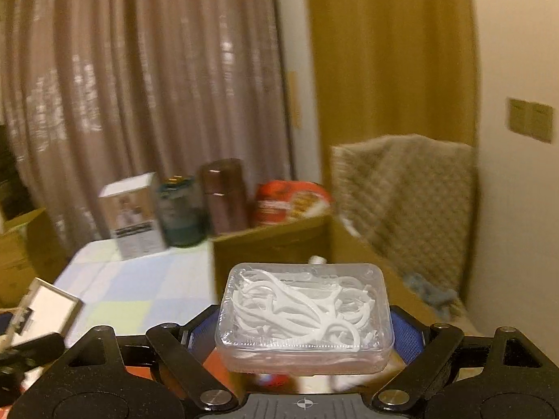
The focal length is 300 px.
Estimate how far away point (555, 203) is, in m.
0.538
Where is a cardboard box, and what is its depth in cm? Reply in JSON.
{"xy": [128, 200], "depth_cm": 63.9}
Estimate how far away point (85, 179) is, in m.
1.464
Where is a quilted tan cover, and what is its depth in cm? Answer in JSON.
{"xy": [405, 192], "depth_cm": 78.0}
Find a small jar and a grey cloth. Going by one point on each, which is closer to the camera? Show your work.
Small jar: pixel (225, 190), depth ~ 66.5 cm
Grey cloth: pixel (439, 297), depth ~ 78.3 cm
Comparison: 66.5 < 78.3
Closer to the camera: small jar
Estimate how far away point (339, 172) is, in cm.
73.9
